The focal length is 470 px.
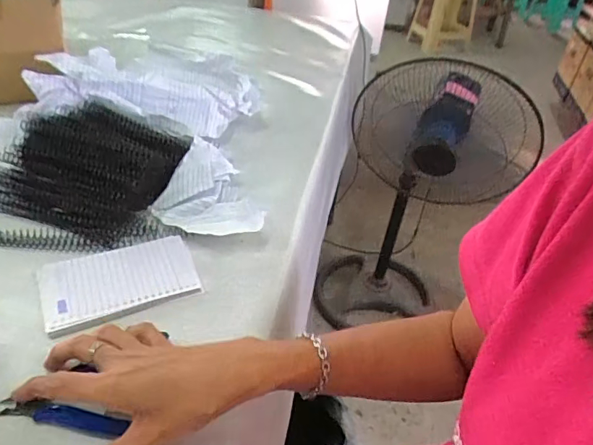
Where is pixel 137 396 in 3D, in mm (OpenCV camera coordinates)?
(-105, 115, 308)

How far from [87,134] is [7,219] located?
0.411ft

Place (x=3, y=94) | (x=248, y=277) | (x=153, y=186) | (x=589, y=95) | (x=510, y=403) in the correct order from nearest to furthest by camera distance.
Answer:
(x=510, y=403), (x=248, y=277), (x=153, y=186), (x=3, y=94), (x=589, y=95)

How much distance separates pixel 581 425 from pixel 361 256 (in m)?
1.433

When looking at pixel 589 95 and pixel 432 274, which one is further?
pixel 589 95

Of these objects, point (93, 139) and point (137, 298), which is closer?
point (137, 298)

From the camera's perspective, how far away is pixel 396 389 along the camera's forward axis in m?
0.389

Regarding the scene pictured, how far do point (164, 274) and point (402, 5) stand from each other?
7.327ft

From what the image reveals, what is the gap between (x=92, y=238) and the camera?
0.482 meters

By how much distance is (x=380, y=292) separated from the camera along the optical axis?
1.454m

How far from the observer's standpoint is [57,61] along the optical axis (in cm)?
62.6

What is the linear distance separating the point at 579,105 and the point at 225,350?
2.053 metres

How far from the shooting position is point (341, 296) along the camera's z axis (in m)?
1.460

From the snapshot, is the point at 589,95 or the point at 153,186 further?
the point at 589,95

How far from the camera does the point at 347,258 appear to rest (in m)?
1.640

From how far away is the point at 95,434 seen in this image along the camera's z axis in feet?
1.091

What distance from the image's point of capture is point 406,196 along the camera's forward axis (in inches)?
47.72

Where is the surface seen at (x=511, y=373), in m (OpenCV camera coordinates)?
(0.121, 0.086, 0.265)

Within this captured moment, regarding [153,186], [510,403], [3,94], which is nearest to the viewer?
[510,403]

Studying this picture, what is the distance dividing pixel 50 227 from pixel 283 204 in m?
0.259

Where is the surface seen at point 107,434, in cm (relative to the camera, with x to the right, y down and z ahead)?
(-13.4, 15.0, 33.2)

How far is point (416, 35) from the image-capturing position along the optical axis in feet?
8.338
